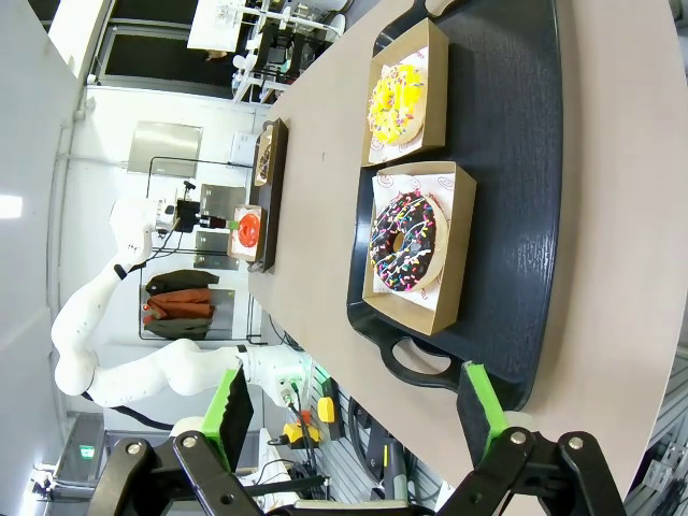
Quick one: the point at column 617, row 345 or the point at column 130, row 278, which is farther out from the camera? The point at column 130, row 278.
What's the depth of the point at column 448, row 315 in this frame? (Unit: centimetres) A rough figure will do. 32cm.
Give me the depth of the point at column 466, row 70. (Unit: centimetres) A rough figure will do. 33cm.
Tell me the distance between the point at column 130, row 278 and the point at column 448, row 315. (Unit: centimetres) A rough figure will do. 429cm.
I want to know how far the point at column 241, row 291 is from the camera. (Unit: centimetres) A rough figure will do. 439cm.
